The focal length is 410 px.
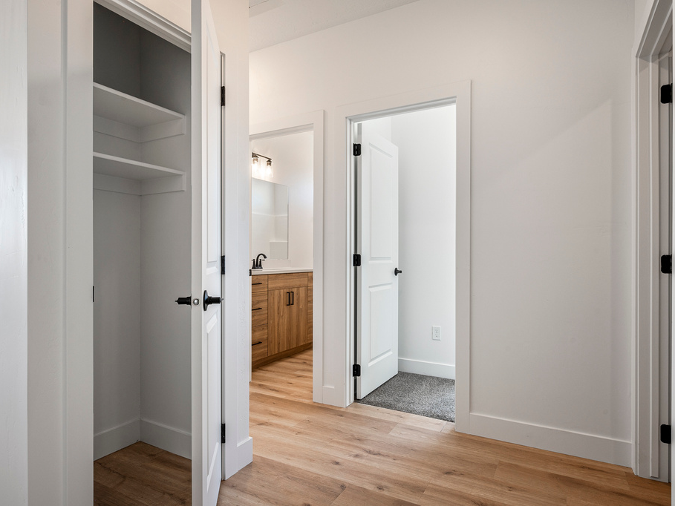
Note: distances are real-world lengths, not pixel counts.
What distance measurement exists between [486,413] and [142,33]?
9.87 ft

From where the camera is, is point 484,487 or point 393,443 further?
point 393,443

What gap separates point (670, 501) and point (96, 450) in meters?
2.68

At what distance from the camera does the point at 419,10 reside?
2643 millimetres

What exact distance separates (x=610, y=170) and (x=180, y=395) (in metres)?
2.54

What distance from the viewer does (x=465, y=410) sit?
8.08 feet

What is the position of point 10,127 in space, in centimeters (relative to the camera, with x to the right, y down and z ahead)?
(-103, -40, 131)

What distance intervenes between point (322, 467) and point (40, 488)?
1203mm

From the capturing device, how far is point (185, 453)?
2.18 metres

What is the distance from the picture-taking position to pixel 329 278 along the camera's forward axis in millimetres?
2955

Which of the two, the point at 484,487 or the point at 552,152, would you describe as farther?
the point at 552,152

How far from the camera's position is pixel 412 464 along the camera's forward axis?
2078mm

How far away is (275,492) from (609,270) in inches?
77.0

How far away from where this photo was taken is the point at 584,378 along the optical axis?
2167mm

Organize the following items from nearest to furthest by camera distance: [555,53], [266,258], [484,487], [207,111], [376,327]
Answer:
[207,111], [484,487], [555,53], [376,327], [266,258]

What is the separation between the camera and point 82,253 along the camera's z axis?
135 centimetres

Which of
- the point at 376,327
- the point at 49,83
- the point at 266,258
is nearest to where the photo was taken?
the point at 49,83

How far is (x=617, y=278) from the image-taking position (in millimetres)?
2104

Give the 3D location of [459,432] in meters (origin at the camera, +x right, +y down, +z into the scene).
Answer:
(0.73, 1.08, 2.47)

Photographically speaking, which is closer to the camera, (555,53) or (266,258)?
(555,53)

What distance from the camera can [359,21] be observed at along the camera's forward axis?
286cm

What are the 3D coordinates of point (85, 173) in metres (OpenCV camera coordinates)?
(-0.82, -0.26, 1.35)

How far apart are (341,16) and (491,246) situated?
188cm
